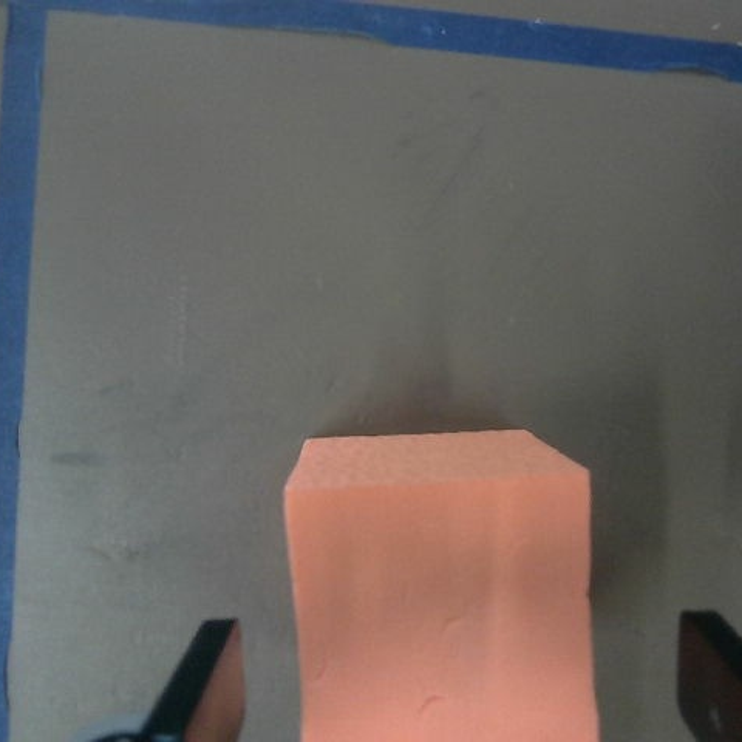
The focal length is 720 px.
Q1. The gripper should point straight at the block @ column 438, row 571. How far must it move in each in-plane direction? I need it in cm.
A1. 0.5cm left, 2.3cm up.

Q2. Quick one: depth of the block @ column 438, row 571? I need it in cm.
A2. 13.6cm.

